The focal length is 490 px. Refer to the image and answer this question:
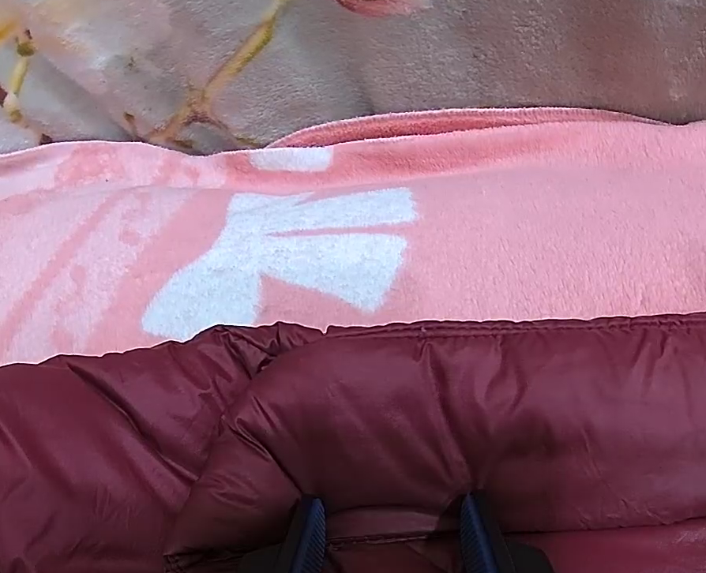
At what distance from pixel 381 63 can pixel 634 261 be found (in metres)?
0.148

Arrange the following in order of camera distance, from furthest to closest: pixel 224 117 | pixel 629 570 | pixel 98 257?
pixel 224 117
pixel 98 257
pixel 629 570

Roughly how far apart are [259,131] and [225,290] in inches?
5.11

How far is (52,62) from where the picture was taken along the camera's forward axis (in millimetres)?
226

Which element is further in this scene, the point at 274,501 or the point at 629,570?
the point at 274,501

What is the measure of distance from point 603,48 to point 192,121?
0.713ft

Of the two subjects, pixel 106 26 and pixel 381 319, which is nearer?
pixel 381 319

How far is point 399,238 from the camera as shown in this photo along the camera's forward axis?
17.3 centimetres

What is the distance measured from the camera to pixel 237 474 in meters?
0.108

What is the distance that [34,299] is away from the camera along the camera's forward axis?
0.169 meters

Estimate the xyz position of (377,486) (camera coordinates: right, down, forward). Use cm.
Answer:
(0.5, 4.7, 10.8)

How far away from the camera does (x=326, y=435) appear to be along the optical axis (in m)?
0.111

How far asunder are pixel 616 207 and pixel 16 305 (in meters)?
0.237

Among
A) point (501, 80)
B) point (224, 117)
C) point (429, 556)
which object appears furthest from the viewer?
point (224, 117)

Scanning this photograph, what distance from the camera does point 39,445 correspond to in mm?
102

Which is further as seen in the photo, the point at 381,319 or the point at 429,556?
the point at 381,319

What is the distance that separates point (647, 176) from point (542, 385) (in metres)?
0.133

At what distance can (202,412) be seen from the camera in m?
0.119

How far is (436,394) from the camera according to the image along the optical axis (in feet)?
0.358

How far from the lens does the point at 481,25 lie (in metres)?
0.193

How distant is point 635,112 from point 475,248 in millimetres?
137

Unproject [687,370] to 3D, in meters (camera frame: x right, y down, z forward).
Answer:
(0.079, 0.016, 0.096)

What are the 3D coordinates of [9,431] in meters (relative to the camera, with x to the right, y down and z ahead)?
(-0.093, 0.032, 0.103)
